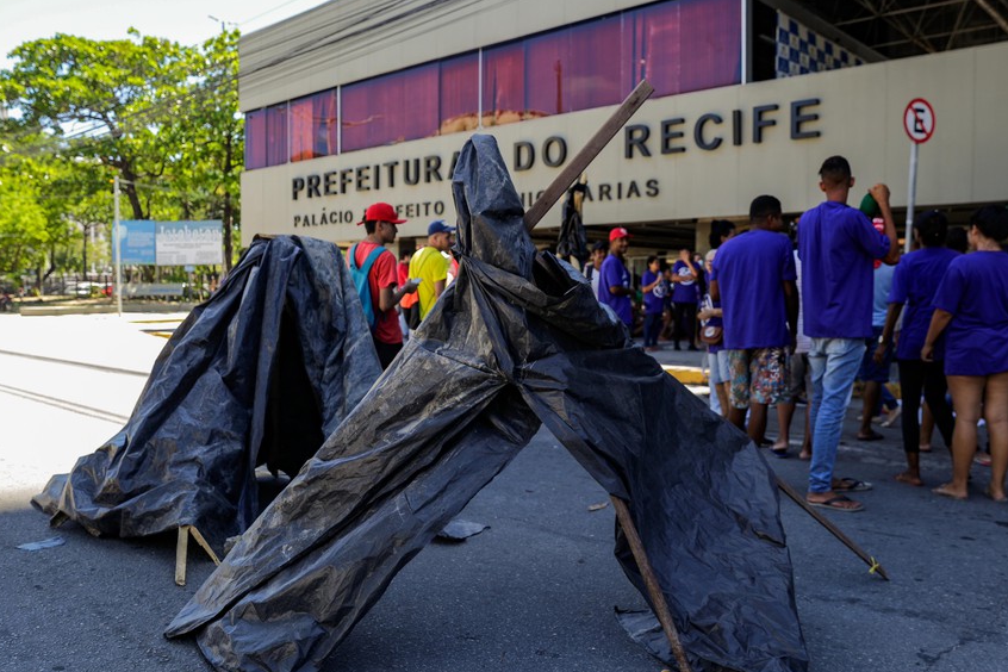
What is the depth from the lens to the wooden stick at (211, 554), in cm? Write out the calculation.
Opposite edges: (182, 526), (182, 586)
True size parallel to the image plane ~ 28.6 cm
Size in the image = 586 - 526 = 60 px
Focal length ~ 850 px
Distance from the camera = focal length * true size / size in the image = 850 * 28.6 / 60 = 405.2 cm
